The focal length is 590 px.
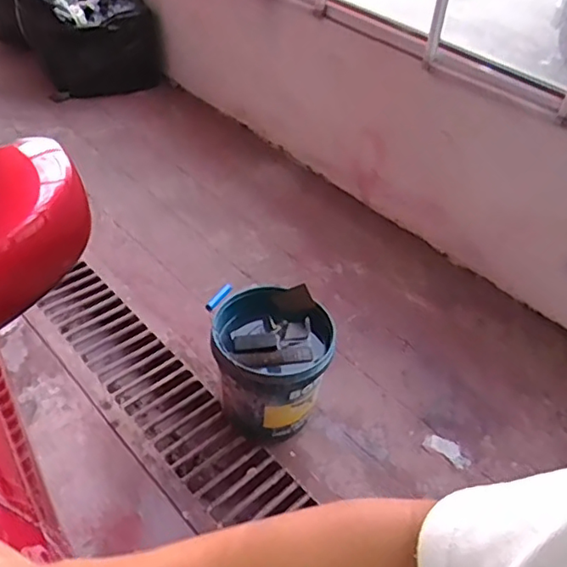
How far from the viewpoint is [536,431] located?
1721 millimetres

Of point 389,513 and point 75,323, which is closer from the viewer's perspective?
point 389,513

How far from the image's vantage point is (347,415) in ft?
5.54

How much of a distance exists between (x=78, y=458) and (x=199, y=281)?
76.1 cm

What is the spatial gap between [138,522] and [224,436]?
1.216 feet

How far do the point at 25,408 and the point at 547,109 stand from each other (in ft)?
6.04

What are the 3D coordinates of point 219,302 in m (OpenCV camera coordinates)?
(-0.170, 0.051, 1.551)

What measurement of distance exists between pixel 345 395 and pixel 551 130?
107.9cm

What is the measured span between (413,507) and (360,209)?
230.4 centimetres

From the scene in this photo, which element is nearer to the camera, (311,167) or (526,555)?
(526,555)

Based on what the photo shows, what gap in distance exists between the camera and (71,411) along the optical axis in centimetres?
166.3

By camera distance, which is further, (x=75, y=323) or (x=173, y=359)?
(x=75, y=323)

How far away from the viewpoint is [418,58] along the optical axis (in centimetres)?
207.6

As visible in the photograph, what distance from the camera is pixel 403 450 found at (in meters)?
1.63

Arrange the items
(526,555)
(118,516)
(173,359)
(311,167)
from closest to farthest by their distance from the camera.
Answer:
1. (526,555)
2. (118,516)
3. (173,359)
4. (311,167)

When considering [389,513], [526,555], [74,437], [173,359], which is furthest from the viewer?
[173,359]

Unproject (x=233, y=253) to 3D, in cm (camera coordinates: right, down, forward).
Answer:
(-19.6, -11.9, 231.3)

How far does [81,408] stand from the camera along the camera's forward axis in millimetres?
1670

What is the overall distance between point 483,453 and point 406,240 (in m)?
1.03

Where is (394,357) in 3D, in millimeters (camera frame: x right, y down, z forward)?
(356, 239, 1884)

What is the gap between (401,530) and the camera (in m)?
0.32

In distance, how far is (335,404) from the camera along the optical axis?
1.70 m

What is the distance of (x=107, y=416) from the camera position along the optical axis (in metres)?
1.65
